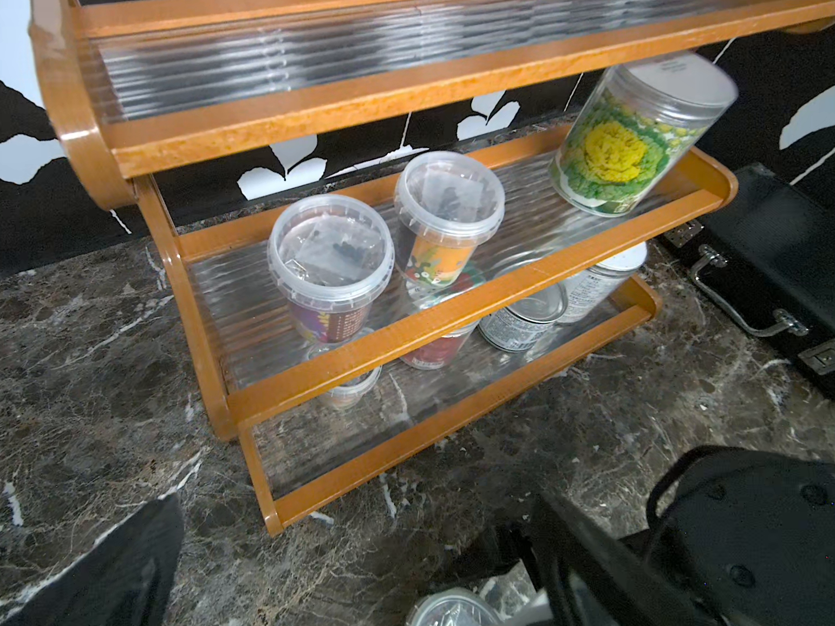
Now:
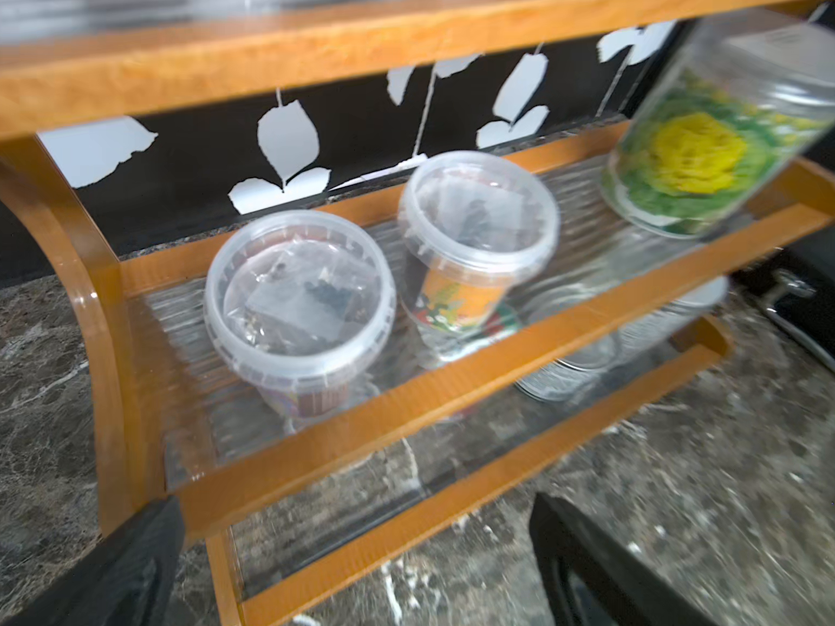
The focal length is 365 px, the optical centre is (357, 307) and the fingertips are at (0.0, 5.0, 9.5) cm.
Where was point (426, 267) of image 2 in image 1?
[415, 234]
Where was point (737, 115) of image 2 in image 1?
[638, 125]
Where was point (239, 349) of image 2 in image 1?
[296, 283]
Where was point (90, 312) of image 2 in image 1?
[176, 268]
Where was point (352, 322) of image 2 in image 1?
[366, 268]
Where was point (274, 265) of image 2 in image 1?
[311, 232]
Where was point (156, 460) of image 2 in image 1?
[219, 372]
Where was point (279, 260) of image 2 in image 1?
[315, 229]
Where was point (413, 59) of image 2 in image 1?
[407, 110]
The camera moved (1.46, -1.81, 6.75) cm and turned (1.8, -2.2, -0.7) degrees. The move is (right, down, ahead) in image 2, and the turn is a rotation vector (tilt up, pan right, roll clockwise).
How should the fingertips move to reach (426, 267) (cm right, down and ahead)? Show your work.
Same point in image 1: (415, 234)
Lens distortion: small, but non-square pixels can throw off triangulation
Depth: about 16.1 cm
Right of the camera = (x - centre x) * depth / focal length = (426 - 357) * 16.1 / 365 = 3.0 cm
Down from the camera = (y - centre y) * depth / focal length = (267 - 307) * 16.1 / 365 = -1.8 cm
Offset = (right, down, depth) - fingertips = (3.0, -1.8, 16.1) - (0.0, 5.0, 9.5) = (3.0, -6.8, 6.6) cm
Would the fingertips close on that exact spot? no
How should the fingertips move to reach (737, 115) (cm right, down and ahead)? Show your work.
Same point in image 1: (638, 125)
Lens distortion: small
Without the rotation = (638, 125) rotated by (-1.8, 2.2, 0.7) degrees = (659, 137)
Parallax in x = 659 - 737 = -78 px
Pixels from centre = 659 - 357 = 302 px
Depth = (focal length * move right - pixels from centre * move ahead) / parallax = (365 * 1.46 - 302 * 6.75) / (-78) = (532.9 - 2038.5) / (-78) = -1505.6 / (-78) = 19.3 cm
Right of the camera: about 20.3 cm
Down from the camera: about -9.6 cm
Offset = (right, down, depth) - fingertips = (20.3, -9.6, 19.3) - (0.0, 5.0, 9.5) = (20.3, -14.6, 9.8) cm
Would the fingertips close on that exact spot? no
